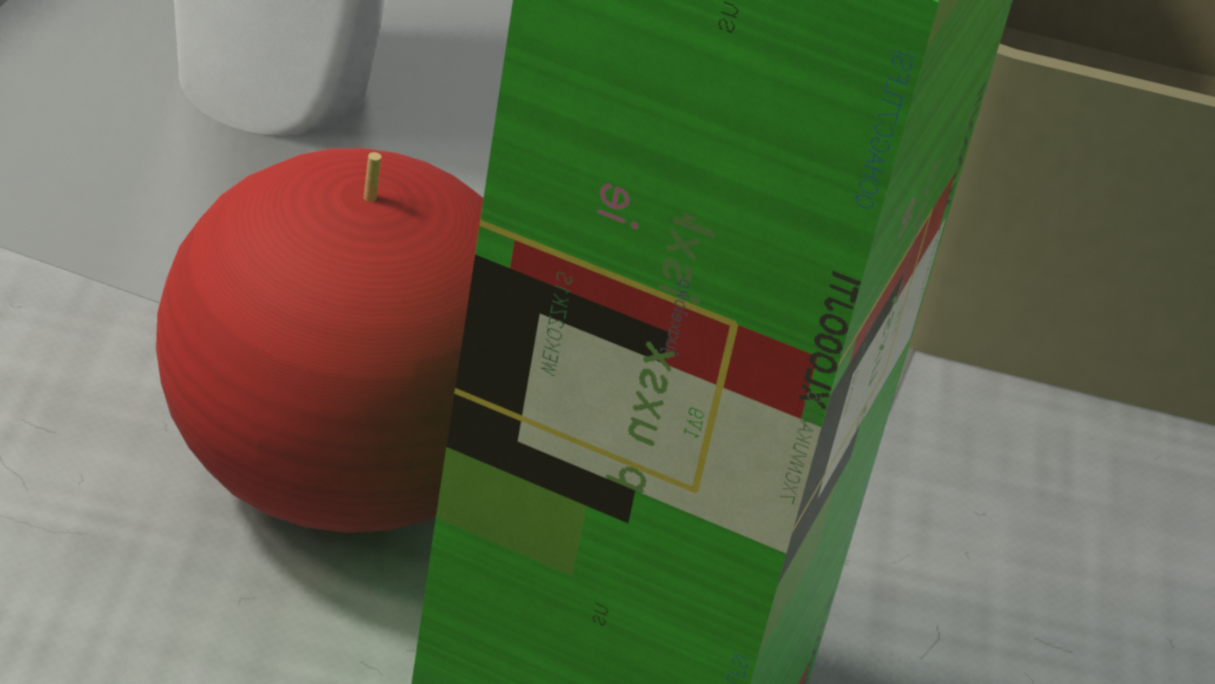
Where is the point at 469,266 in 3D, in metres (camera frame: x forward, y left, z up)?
(0.494, 0.027, 0.015)

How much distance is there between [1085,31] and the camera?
712 mm

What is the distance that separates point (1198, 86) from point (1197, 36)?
0.014 meters

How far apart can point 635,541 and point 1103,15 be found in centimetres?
34.0

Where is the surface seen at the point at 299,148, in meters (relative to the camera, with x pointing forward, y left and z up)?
(0.628, 0.077, 0.048)

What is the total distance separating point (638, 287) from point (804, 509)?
0.049 meters

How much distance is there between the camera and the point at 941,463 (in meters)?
0.575

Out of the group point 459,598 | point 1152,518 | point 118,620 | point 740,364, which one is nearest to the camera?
point 740,364

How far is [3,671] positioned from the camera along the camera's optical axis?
0.488 meters

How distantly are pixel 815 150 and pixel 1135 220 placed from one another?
22.4 cm

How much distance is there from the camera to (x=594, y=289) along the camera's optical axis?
1.294 feet

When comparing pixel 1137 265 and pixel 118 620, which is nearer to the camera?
pixel 118 620

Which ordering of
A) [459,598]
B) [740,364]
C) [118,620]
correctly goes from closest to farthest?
[740,364] < [459,598] < [118,620]

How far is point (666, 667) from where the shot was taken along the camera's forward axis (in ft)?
1.428

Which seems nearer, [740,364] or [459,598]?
[740,364]

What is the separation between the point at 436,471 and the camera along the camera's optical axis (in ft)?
1.627

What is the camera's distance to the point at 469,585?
0.444 metres

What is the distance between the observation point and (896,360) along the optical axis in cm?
44.9

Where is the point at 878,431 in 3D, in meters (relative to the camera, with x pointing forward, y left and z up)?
(0.466, -0.050, -0.017)

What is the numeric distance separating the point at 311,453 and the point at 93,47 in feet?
0.665

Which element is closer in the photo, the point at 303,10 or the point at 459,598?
the point at 459,598

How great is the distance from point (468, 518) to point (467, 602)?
2.0 centimetres

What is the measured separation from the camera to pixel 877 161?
1.179 feet
